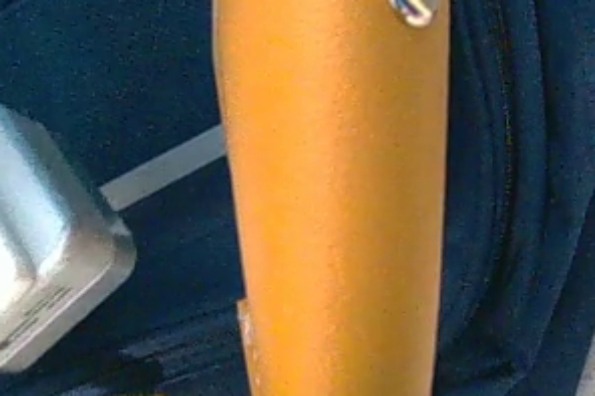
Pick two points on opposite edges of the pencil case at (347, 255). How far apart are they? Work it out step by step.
Actual size ≈ 1.6 cm
Edge pixels: (242, 255), (441, 255)
Size in pixels = 441 - 242 = 199 px
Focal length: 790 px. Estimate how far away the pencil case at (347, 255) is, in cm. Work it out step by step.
Distance from the camera = focal length * actual size / size in pixels = 790 * 1.6 / 199 = 6.4 cm
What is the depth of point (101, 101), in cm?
28.0
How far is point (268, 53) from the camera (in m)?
0.061
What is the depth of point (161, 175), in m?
0.257
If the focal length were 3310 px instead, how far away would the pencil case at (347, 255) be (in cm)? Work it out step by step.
Distance from the camera = focal length * actual size / size in pixels = 3310 * 1.6 / 199 = 26.6 cm
